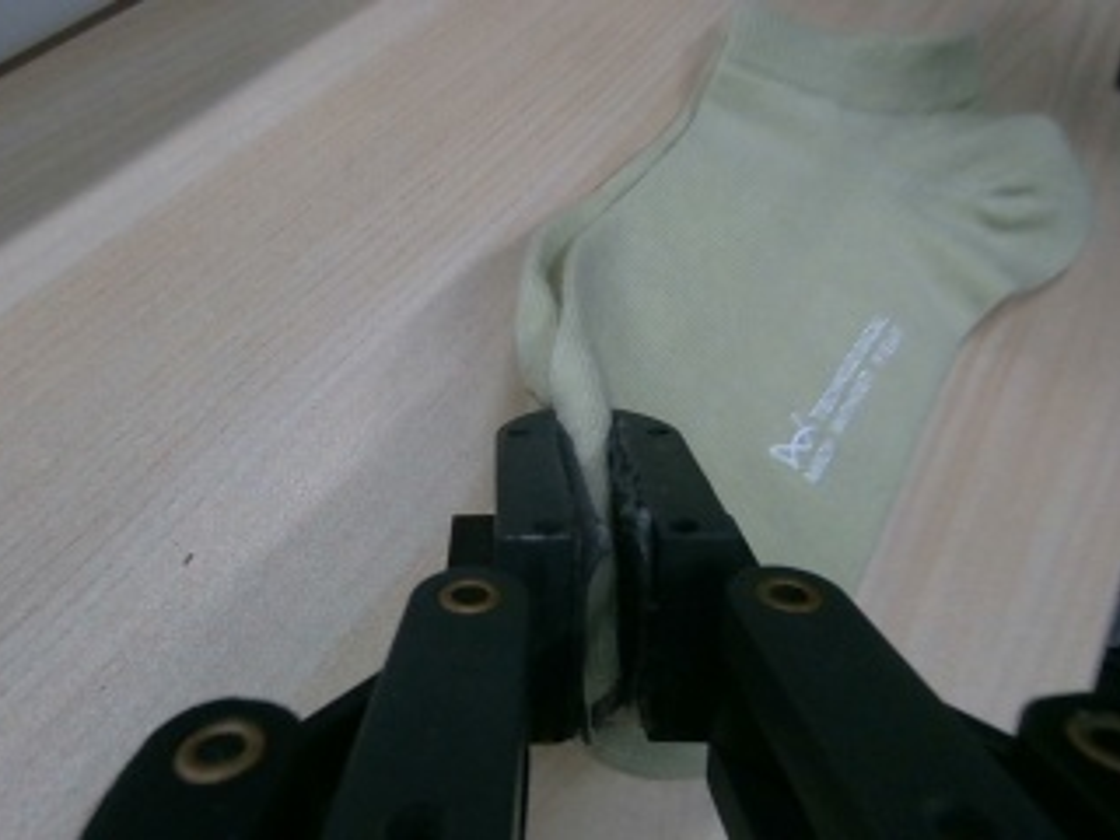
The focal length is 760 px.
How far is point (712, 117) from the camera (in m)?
0.186
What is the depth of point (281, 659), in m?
0.115
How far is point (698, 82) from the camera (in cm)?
19.2
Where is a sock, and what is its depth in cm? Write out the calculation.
Pixel: (761, 288)
Endpoints: (627, 169), (944, 380)
Size in pixels = sqrt((944 - 627)**2 + (380 - 169)**2) = 381 px
Physical size ~ 8.5 cm
Depth = focal length * physical size / size in pixels = 760 * 8.5 / 381 = 17.0 cm
